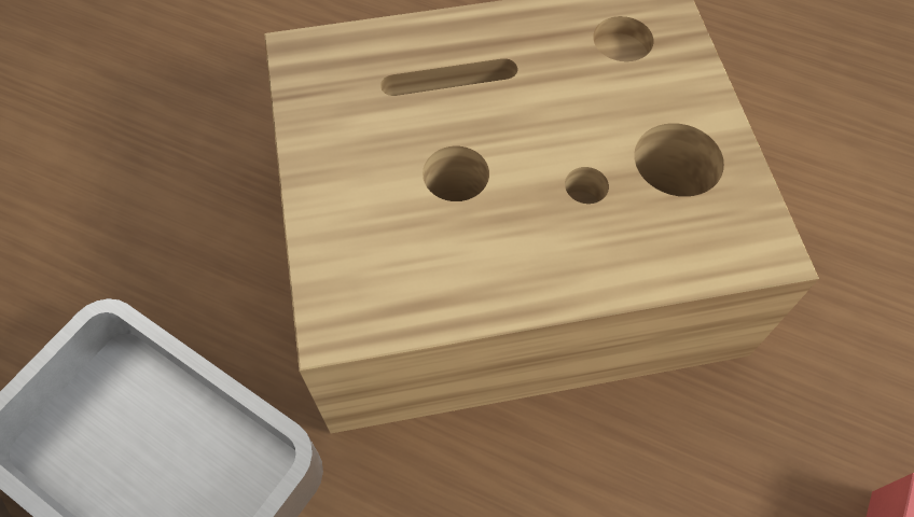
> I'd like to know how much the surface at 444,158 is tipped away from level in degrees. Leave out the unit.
90
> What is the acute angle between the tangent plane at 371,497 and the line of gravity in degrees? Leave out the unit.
90
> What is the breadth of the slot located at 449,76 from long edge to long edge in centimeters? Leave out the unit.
1.0
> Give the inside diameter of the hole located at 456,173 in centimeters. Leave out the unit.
2.2
